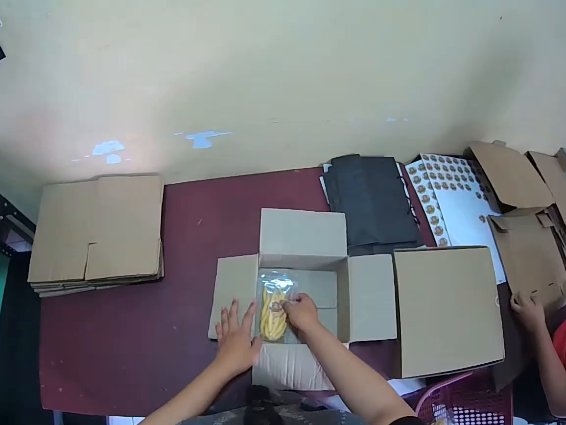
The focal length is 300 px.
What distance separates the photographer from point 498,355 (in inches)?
21.27

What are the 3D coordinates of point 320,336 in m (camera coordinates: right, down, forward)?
(0.075, 0.227, 0.521)

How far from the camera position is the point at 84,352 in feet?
1.879

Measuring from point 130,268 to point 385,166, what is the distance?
2.555ft

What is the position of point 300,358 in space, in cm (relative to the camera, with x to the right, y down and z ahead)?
(4.2, 29.3, 55.9)

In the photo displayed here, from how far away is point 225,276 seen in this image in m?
0.646

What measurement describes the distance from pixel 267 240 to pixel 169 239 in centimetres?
28.8

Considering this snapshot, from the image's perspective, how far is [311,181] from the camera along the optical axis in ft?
2.947

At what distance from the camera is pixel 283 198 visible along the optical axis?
2.779ft

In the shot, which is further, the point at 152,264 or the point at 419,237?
the point at 419,237

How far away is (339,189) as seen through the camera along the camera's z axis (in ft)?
2.862

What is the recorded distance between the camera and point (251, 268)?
642 mm

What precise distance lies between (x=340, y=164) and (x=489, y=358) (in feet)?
2.292

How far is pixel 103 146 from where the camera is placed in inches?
26.51

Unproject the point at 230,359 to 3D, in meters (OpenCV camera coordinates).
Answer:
(-0.085, 0.255, 0.471)

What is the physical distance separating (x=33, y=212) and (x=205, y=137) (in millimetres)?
580

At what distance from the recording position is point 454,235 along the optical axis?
834 millimetres

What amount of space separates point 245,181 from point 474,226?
0.767m

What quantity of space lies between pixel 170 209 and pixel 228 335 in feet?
1.403
